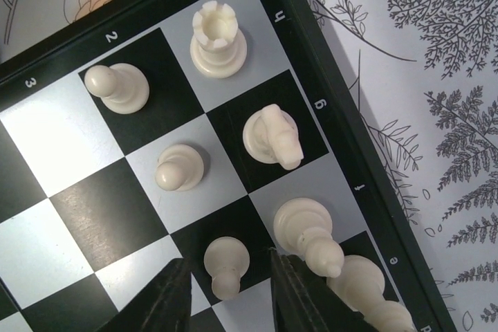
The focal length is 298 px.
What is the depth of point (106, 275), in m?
0.11
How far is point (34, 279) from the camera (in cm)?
10.8
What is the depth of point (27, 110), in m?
0.10
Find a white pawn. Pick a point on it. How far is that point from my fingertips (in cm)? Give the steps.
Where the fingertips would meet: at (237, 274), depth ≈ 9.5 cm
White pawn: at (226, 261), depth ≈ 10.2 cm
Ahead = object depth − fingertip depth = 10.2 − 9.5 = 0.7 cm
Right of the fingertips ≈ -0.4 cm
Down from the fingertips ≈ -0.2 cm
Total distance = √(ahead² + right² + down²) = √(0.7² + (-0.4)² + (-0.2)²) = 0.8 cm
